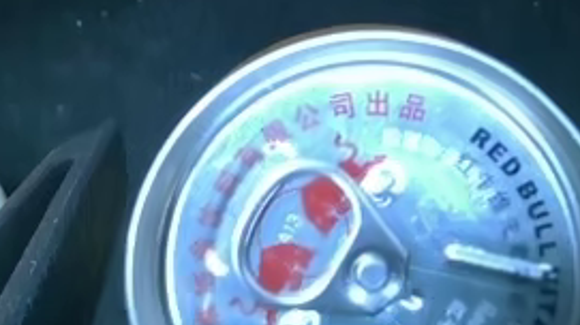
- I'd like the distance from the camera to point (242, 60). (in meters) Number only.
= 0.169
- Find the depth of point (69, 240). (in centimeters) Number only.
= 10.4
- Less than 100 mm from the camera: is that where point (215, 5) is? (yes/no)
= No.
